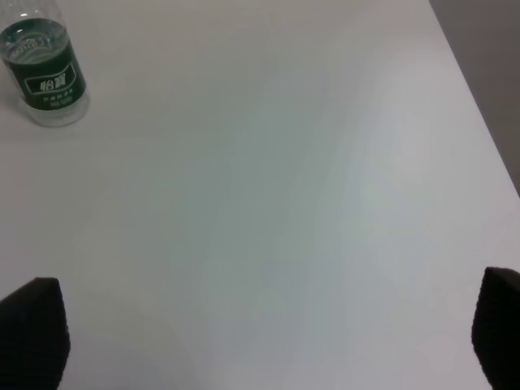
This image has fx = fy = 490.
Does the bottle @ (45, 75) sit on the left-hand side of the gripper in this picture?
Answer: yep
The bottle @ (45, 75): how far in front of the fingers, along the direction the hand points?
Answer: around 32.3cm
